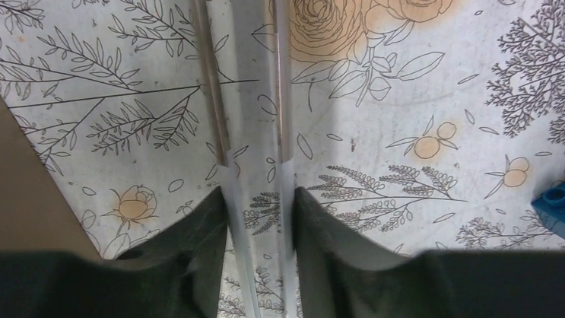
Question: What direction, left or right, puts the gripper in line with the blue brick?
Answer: Right

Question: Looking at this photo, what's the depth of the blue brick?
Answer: 0.146 metres

